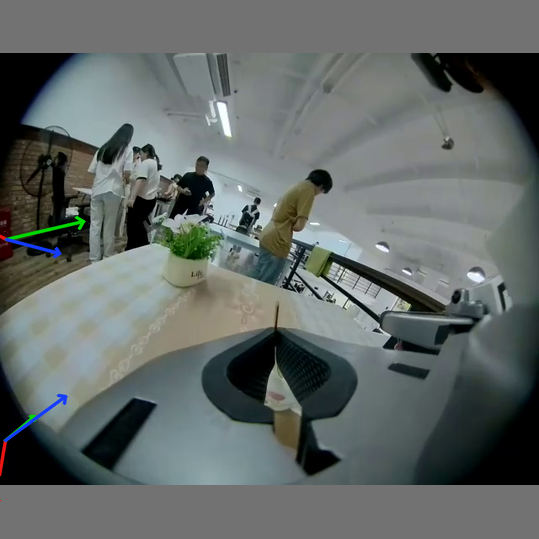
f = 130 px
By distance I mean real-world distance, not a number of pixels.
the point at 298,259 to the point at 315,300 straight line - 1.01 m
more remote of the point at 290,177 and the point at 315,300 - the point at 290,177
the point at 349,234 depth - 3.94 m
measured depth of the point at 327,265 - 1.03 m
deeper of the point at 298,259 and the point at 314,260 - the point at 298,259
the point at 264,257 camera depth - 1.03 m
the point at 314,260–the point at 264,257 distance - 0.48 m
